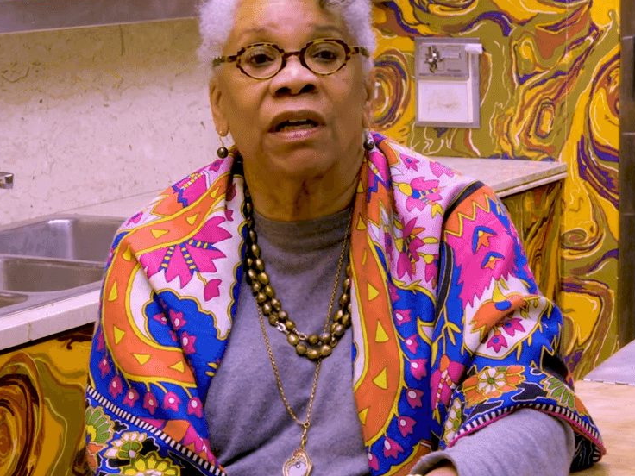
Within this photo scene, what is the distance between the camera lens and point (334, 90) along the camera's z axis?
1.65 meters

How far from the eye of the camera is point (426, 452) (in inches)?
62.8

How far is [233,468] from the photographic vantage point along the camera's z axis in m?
1.62

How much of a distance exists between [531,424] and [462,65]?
2.56 m

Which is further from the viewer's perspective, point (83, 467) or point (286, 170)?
point (83, 467)

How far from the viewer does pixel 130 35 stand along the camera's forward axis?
11.2 feet

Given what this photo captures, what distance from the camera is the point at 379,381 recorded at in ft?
5.20

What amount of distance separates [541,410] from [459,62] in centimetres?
254

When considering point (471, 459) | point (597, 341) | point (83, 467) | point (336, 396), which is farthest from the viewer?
point (597, 341)

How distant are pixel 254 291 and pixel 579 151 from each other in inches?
89.3

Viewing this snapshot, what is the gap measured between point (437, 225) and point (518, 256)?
9 cm

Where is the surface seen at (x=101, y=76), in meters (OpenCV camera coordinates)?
(-0.47, -0.36, 3.33)

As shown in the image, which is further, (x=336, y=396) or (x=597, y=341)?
(x=597, y=341)

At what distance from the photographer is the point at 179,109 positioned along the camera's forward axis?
3.59 m

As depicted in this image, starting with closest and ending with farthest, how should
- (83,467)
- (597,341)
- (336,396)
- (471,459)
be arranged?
(471,459) → (336,396) → (83,467) → (597,341)

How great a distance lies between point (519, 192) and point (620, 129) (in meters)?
0.35

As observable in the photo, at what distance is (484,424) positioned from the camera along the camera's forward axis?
1463 millimetres

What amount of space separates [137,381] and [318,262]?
0.25 m

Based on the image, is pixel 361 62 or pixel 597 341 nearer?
pixel 361 62

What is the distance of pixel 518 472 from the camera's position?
1.38 metres

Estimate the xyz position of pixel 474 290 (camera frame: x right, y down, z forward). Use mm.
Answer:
(164, 55, 1551)

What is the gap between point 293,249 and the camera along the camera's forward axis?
5.53 feet

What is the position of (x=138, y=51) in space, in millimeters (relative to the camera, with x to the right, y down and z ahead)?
(-406, -426, 3440)
